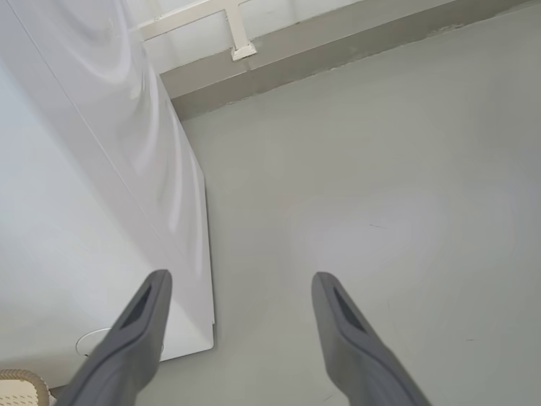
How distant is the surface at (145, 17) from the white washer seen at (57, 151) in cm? 80.2 cm
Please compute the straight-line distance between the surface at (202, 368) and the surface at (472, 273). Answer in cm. 35.2 cm
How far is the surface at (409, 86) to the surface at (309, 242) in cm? 46.1 cm
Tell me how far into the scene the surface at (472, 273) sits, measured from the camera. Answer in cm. 44.5 cm
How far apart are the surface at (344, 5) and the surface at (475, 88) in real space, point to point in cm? 48.6 cm
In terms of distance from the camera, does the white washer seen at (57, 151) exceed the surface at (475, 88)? no
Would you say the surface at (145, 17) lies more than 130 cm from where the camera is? no
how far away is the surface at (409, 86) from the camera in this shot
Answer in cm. 79.7 cm
